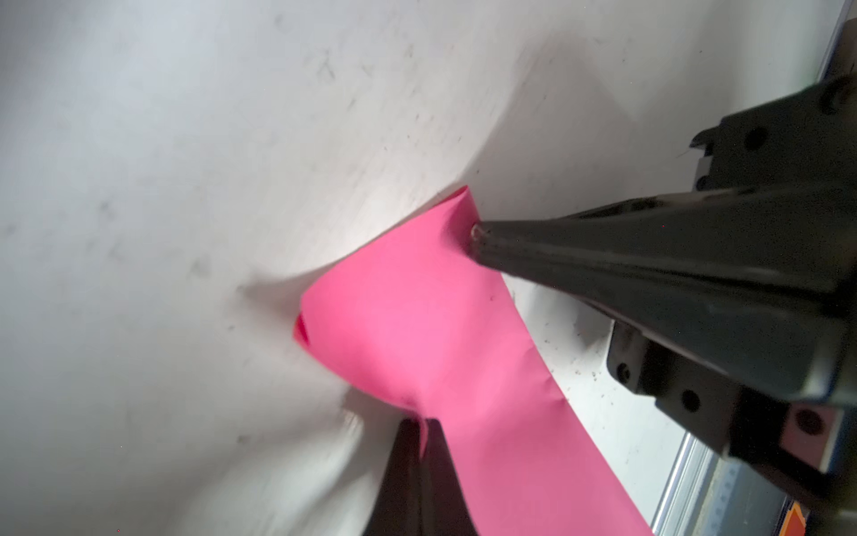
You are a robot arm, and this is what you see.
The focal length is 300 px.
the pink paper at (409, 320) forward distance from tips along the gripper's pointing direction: 1.2 centimeters
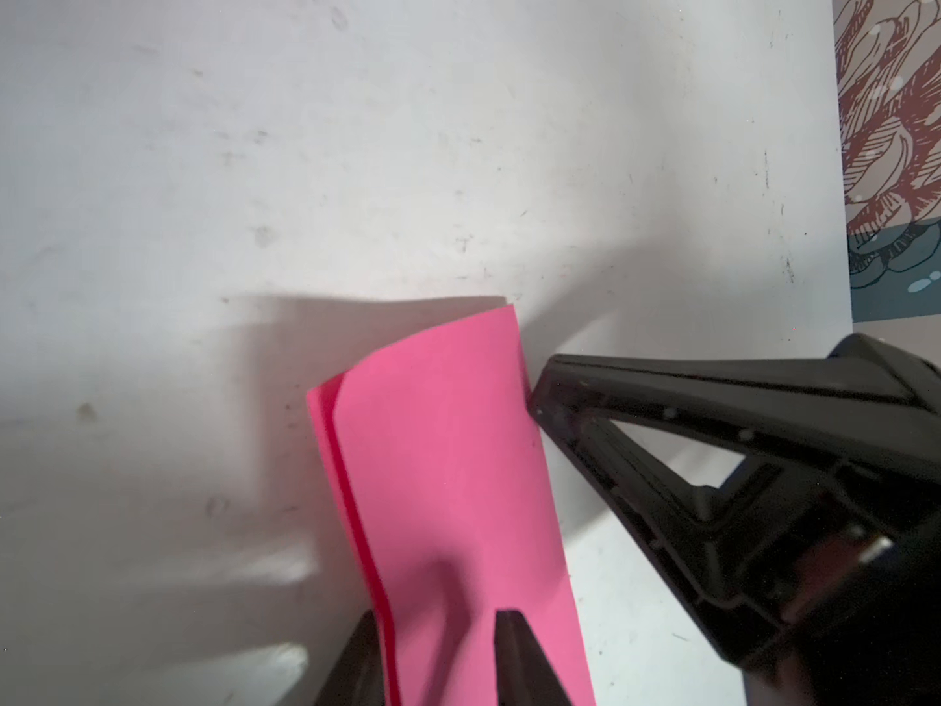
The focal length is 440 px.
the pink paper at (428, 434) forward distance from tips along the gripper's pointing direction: 2.5 centimeters
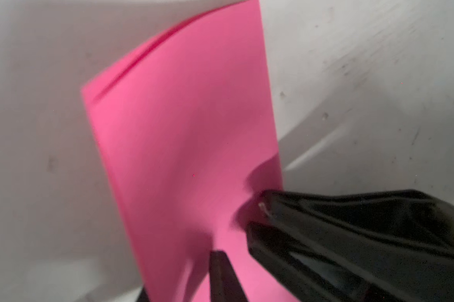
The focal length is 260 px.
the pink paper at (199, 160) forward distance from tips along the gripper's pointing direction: 0.9 centimeters
